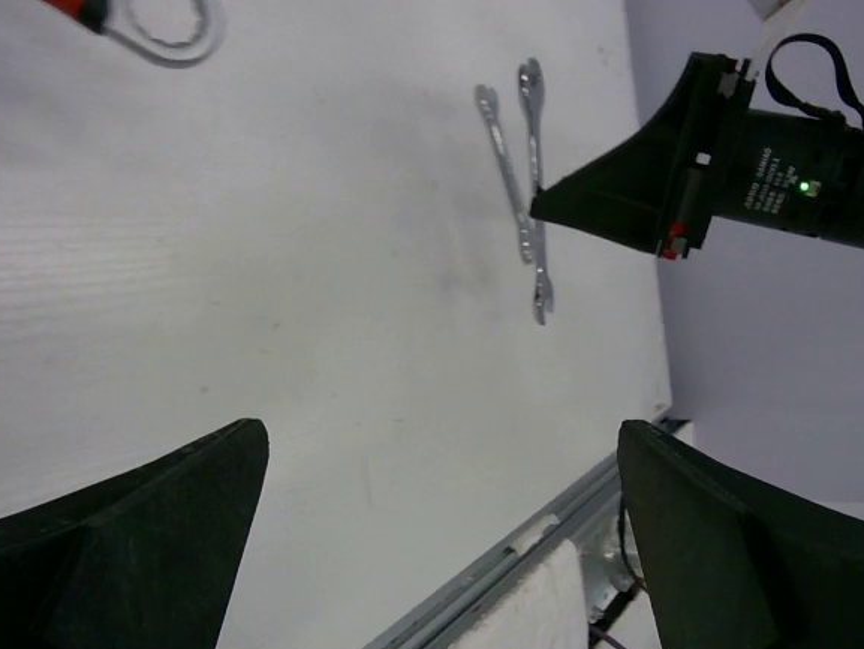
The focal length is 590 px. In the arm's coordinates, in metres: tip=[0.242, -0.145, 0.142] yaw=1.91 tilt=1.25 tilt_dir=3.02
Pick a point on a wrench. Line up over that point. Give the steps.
Wrench: at (487, 104)
Where the gripper would land: (156, 437)
Offset right in the image ≈ 0.239 m
Offset up in the image ≈ 0.266 m
Image right, in the arm's axes = (cos(yaw), sin(yaw)) = (cos(1.91), sin(1.91)) = (-0.333, 0.943)
Image up, in the arm's axes = (-sin(yaw), cos(yaw)) = (-0.943, -0.333)
Move = offset right · image right + offset up · image up = 0.239 · (-0.333, 0.943) + 0.266 · (-0.943, -0.333) = (-0.330, 0.137) m
New position = tip + move = (0.242, -0.145) + (-0.330, 0.137) = (-0.088, -0.008) m
Length of the move = √((-0.330)² + 0.137²) = 0.357 m
Lined up before the move (within 0.02 m)? 0.357 ≥ 0.02, so no
